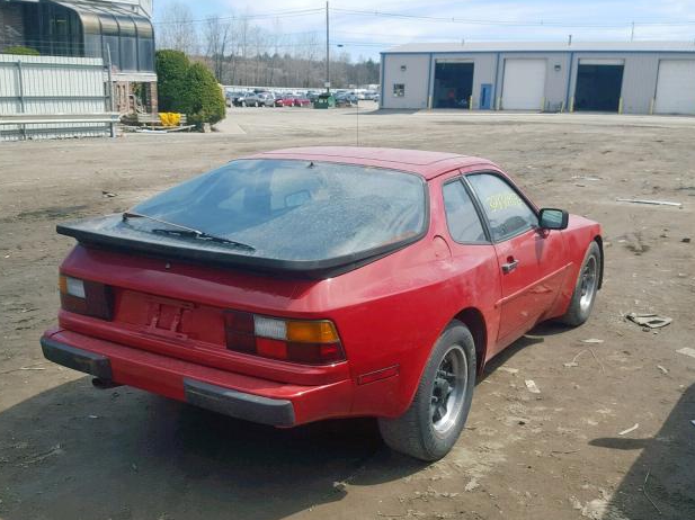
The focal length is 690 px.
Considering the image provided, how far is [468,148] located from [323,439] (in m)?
20.4

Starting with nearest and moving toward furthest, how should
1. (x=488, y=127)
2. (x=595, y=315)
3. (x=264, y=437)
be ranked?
1. (x=264, y=437)
2. (x=595, y=315)
3. (x=488, y=127)

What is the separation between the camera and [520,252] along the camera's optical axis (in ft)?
15.0

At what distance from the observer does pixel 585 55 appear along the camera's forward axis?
55.6 m

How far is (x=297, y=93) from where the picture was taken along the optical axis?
77956 mm

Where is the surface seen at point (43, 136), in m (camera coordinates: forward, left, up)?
(20.80, 9.13, 3.70)

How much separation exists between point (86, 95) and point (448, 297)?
2254cm

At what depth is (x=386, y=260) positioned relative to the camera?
3.36m

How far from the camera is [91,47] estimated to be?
1066 inches

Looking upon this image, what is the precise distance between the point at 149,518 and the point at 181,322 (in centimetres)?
89

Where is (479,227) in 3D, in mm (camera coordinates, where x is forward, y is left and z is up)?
(4213, -800, 195)

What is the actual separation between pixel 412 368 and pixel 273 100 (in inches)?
2620

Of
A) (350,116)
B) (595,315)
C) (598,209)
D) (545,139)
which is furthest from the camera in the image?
(350,116)

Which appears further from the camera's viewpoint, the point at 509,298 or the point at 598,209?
the point at 598,209

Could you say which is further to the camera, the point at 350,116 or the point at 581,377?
the point at 350,116

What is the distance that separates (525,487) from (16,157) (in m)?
15.9

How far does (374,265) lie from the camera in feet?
10.8

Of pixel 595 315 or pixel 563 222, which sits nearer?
pixel 563 222

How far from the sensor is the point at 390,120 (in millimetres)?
42118

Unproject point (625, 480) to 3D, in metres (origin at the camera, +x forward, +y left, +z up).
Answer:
(3.58, -1.43, -1.13)

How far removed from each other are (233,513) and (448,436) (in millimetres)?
1228

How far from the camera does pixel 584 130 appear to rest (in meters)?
33.9

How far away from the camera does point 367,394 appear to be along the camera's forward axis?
10.6 feet
